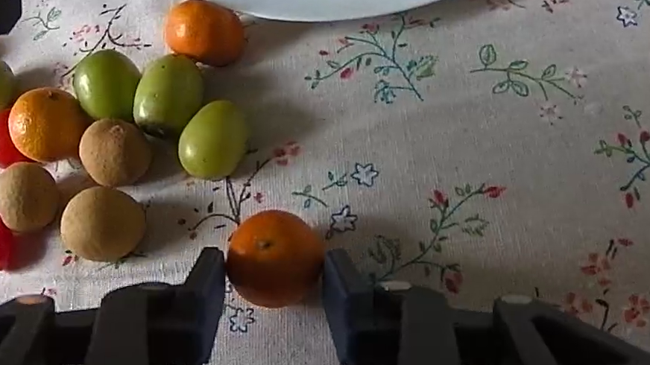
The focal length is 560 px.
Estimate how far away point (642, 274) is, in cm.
14.2
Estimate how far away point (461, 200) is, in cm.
17.6
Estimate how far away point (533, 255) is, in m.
0.16
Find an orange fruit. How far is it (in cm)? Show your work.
Pixel: (276, 254)
Edges: (242, 296), (304, 222)
Apparent size = √((304 - 242)² + (296 - 222)²) = 97 px
Real size ≈ 2.6 cm
Distance = focal length · real size / apparent size = 560 · 2.6 / 97 = 15.0 cm
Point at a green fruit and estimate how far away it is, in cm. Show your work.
Pixel: (213, 139)
Edges: (192, 175), (237, 107)
Apparent size = √((237 - 192)² + (175 - 107)²) = 82 px
Real size ≈ 2.9 cm
Distance = focal length · real size / apparent size = 560 · 2.9 / 82 = 19.8 cm
